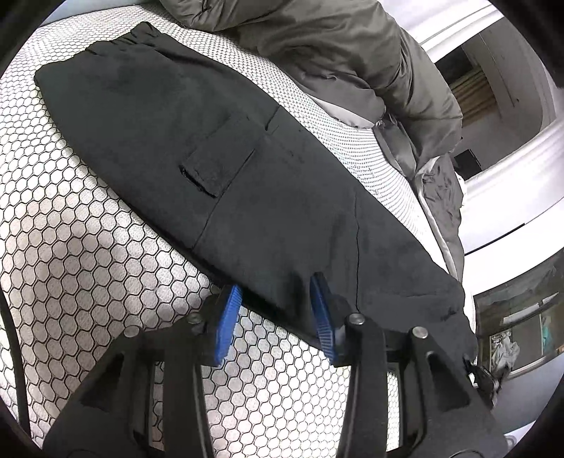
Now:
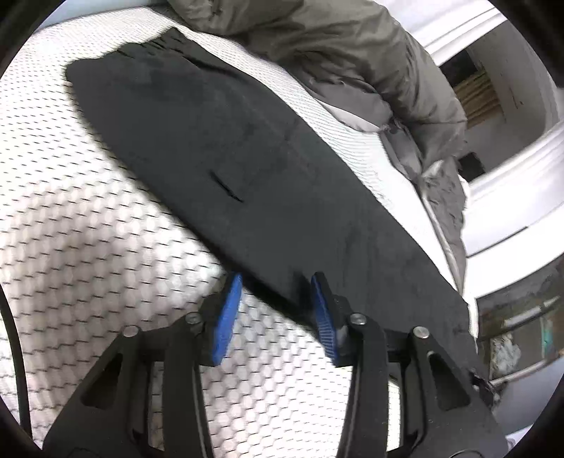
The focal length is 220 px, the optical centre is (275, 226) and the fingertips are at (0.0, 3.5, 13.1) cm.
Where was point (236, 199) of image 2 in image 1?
[208, 194]
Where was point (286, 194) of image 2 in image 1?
[269, 186]
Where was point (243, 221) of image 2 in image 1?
[220, 218]
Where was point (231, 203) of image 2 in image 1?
[204, 200]
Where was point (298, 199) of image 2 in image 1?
[282, 192]
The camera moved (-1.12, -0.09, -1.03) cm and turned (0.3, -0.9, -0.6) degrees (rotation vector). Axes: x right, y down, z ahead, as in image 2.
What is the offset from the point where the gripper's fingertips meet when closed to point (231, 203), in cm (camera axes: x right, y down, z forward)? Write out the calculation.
Match in image 1: (204, 200)
Lens distortion: too large to triangulate
Estimated depth: about 14.1 cm
Right of the camera = (x - centre x) * depth / focal length = (231 - 275) * 14.1 / 220 = -2.8 cm
Down from the camera = (y - centre y) * depth / focal length = (203 - 226) * 14.1 / 220 = -1.5 cm
Offset = (right, down, depth) - fingertips = (-2.8, -1.5, 14.1) - (0.0, 3.5, 13.1) = (-2.8, -5.0, 1.0) cm
Would the fingertips close on that exact spot? no
